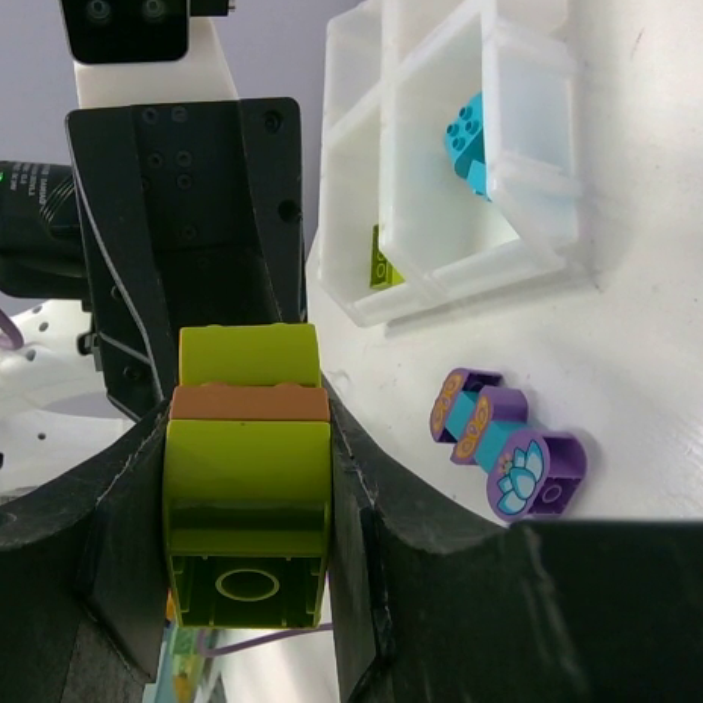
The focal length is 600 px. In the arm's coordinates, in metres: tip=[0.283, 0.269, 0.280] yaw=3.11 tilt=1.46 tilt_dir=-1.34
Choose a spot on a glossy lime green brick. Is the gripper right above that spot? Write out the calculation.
Glossy lime green brick: at (261, 355)
Spot straight below the gripper: right of the image
Offset right in the image ≈ 0.017 m (measured parallel to the ground, though from here the point appears left of the landing spot)
Offset up in the image ≈ 0.008 m
Image right, in the arm's axes = (cos(yaw), sin(yaw)) = (cos(3.11), sin(3.11)) = (-1.000, 0.032)
Image up, in the arm's axes = (-sin(yaw), cos(yaw)) = (-0.032, -1.000)
Move = offset right × image right + offset up × image up = 0.017 × (-1.000, 0.032) + 0.008 × (-0.032, -1.000) = (-0.017, -0.007) m
Goal = tip + move = (0.283, 0.269) + (-0.017, -0.007) = (0.266, 0.262) m
Length of the move = √((-0.017)² + (-0.007)²) = 0.018 m
Lined up (within 0.02 m)? 0.018 < 0.02, so yes
